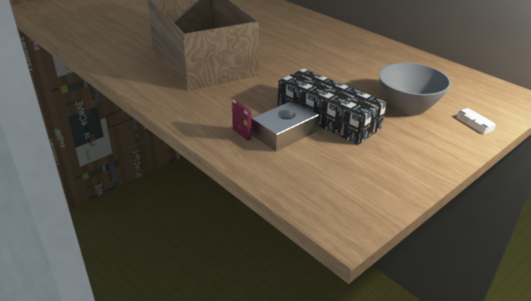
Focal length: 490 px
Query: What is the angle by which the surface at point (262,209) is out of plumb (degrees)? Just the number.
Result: 1
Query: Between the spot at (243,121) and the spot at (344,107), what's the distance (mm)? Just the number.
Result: 192
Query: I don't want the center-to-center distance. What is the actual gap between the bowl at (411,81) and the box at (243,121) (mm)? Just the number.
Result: 286
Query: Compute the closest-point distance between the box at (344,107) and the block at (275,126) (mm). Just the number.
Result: 8
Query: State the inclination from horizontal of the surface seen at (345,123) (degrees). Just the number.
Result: 90
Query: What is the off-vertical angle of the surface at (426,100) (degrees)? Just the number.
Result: 23
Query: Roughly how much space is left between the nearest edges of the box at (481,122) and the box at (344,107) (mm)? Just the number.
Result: 169
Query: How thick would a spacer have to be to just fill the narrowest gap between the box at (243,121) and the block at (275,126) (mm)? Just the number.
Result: 10
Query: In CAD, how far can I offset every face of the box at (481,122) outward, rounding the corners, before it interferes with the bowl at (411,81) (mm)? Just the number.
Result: 44
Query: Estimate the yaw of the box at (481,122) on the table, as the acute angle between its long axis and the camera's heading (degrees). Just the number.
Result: 29
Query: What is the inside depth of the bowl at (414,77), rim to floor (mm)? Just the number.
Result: 61
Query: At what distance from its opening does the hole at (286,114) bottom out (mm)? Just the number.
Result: 17
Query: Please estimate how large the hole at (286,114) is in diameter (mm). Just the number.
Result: 36
